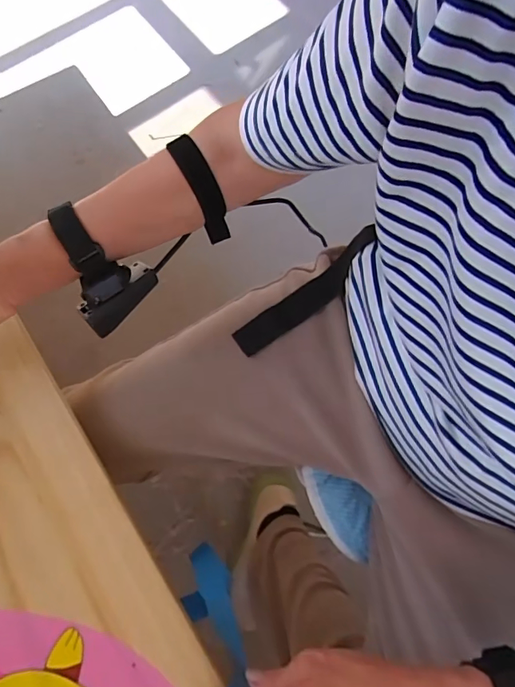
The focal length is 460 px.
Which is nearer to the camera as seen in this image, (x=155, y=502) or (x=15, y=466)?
(x=15, y=466)

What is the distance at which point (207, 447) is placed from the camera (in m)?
0.50

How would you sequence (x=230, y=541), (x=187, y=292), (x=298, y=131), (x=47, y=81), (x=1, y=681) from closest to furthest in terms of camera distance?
(x=298, y=131)
(x=1, y=681)
(x=230, y=541)
(x=187, y=292)
(x=47, y=81)

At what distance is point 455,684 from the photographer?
0.35 meters

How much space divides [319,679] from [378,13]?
16.49 inches

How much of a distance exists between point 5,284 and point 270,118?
238mm

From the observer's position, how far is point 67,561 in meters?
0.40

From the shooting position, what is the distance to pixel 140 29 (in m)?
1.23

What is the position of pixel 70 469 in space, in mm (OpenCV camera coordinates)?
(-179, 116, 428)

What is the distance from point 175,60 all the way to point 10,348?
1.18 meters

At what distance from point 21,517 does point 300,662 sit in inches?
10.08

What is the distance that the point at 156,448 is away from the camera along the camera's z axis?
489 mm

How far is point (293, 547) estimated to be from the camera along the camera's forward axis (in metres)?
0.75

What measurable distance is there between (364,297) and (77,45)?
128.1cm

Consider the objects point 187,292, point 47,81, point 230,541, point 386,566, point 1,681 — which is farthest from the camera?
point 47,81

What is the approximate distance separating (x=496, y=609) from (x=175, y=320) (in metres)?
0.75

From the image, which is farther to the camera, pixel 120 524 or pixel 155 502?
pixel 155 502

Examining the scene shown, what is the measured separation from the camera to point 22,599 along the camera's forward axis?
0.39m

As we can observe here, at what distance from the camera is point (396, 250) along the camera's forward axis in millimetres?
292

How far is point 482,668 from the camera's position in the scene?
35.4 cm

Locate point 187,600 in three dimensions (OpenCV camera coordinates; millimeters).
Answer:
(-136, 454, 876)

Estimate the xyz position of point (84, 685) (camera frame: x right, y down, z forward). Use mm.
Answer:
(-144, 272, 388)

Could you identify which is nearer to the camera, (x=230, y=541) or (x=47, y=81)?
(x=230, y=541)
